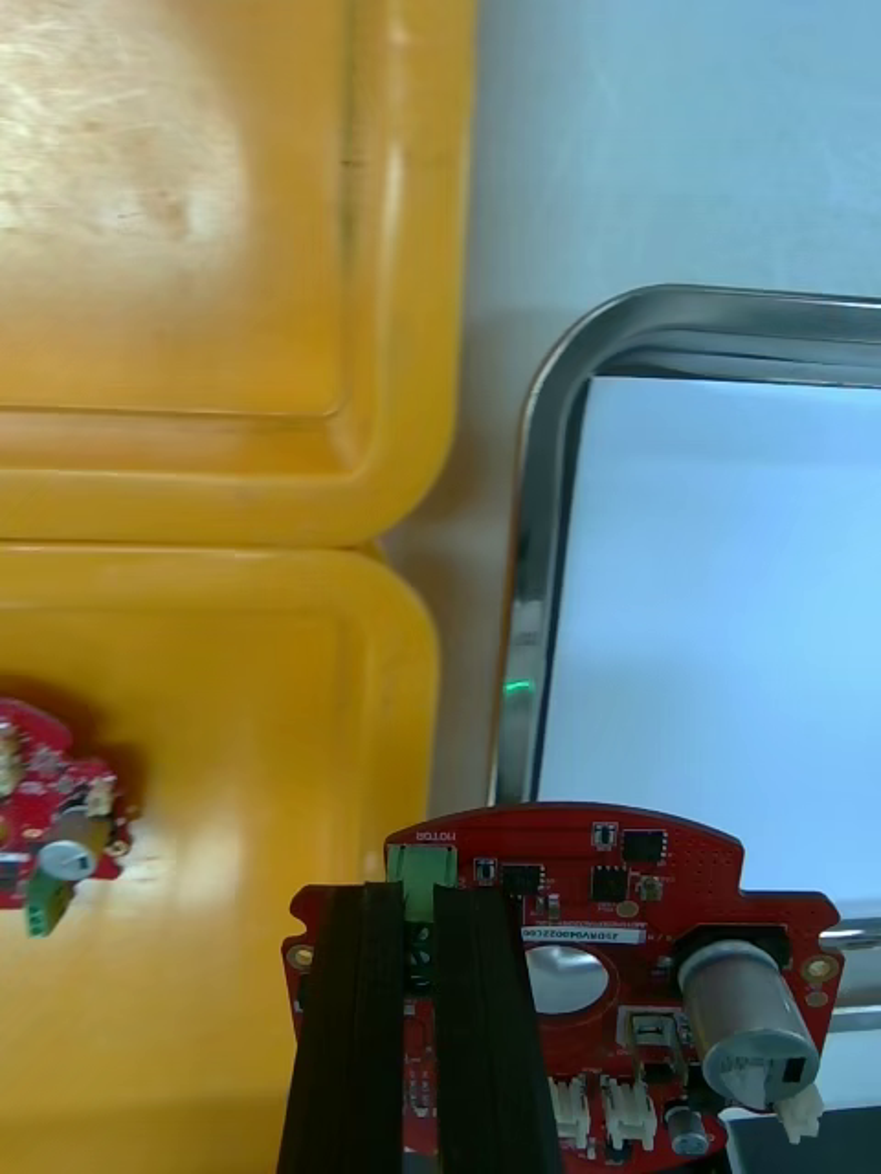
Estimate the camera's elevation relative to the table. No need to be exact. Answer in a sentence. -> The camera is 8in above the table.
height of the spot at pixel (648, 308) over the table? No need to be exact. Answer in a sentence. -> The spot at pixel (648, 308) is 1in above the table.
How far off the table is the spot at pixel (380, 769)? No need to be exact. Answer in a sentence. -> Measured up from the table, the spot at pixel (380, 769) is at 3in.
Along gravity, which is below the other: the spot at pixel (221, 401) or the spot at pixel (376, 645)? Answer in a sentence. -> Of the spot at pixel (221, 401) and the spot at pixel (376, 645), the spot at pixel (221, 401) is lower.
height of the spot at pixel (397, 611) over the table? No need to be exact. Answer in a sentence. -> Measured up from the table, the spot at pixel (397, 611) is at 3in.
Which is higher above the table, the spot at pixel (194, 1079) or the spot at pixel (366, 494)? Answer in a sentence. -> The one that's higher is the spot at pixel (366, 494).
